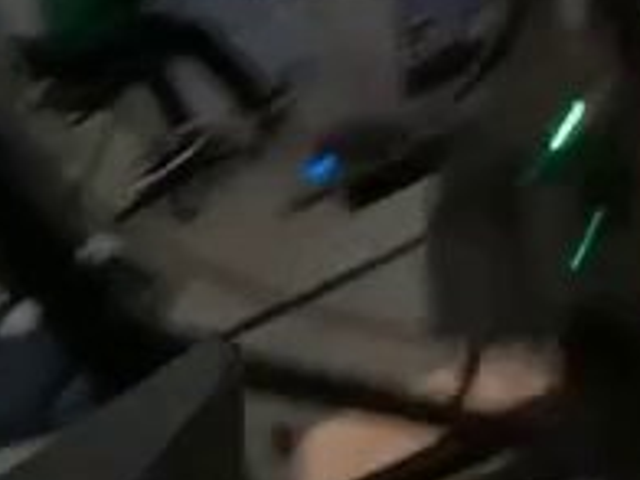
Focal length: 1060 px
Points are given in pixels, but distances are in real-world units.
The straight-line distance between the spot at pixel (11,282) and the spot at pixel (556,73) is 0.36 m.
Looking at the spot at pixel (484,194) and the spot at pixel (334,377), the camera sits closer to the spot at pixel (484,194).
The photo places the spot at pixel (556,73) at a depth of 0.44 m.
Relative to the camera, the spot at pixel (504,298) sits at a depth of 0.37 m.
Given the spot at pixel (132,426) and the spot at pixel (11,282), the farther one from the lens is the spot at pixel (11,282).
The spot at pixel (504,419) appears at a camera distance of 0.72 m.
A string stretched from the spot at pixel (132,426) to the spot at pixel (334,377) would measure 0.61 m.
